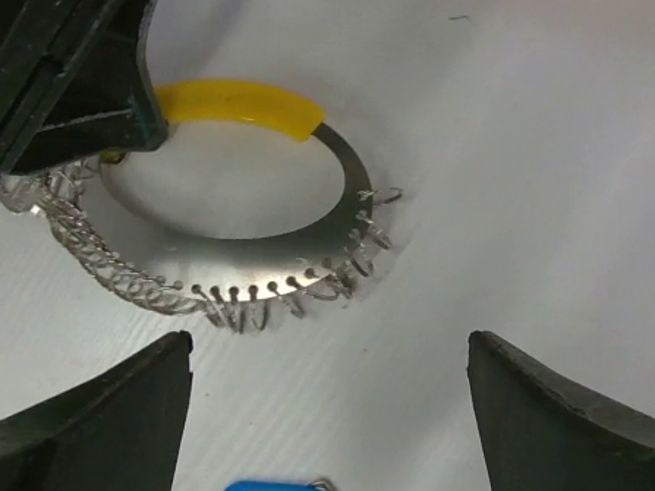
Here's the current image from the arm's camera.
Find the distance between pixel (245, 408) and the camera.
Pixel (245, 408) lies at roughly 0.246 m from the camera.
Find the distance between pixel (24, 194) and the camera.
Pixel (24, 194) lies at roughly 0.261 m from the camera.
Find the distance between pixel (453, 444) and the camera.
Pixel (453, 444) lies at roughly 0.237 m from the camera.
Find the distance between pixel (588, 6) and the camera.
Pixel (588, 6) lies at roughly 0.252 m from the camera.
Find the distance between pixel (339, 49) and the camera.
Pixel (339, 49) lies at roughly 0.259 m from the camera.
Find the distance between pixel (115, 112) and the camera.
Pixel (115, 112) lies at roughly 0.212 m from the camera.
